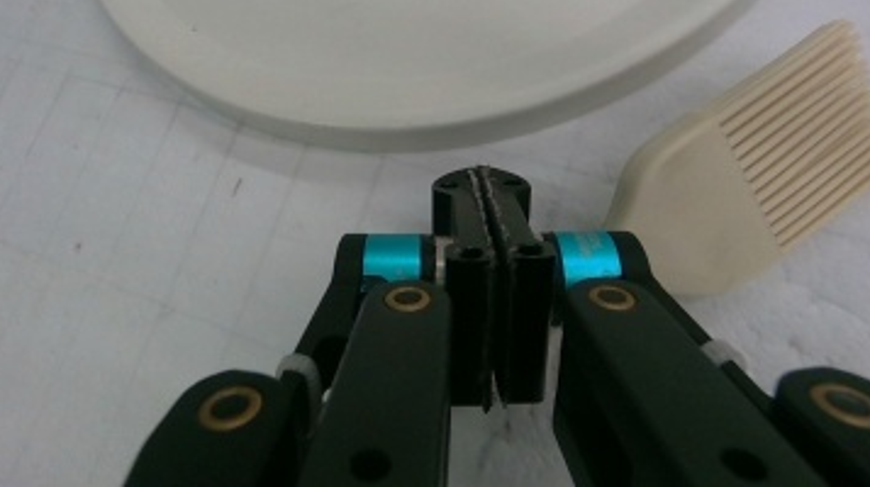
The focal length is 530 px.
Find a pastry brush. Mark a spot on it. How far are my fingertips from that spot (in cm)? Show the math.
Where the fingertips would meet: at (463, 224), depth ≈ 11.2 cm
Pastry brush: at (756, 188), depth ≈ 9.7 cm
Forward = object depth - fingertip depth = 9.7 - 11.2 = -1.5 cm
Right of the fingertips ≈ 5.3 cm
Down from the fingertips ≈ -0.7 cm
Total distance = √(forward² + right² + down²) = √((-1.5)² + 5.3² + (-0.7)²) = 5.6 cm
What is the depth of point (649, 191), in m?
0.093
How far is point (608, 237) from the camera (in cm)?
8.1
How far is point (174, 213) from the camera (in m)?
0.126
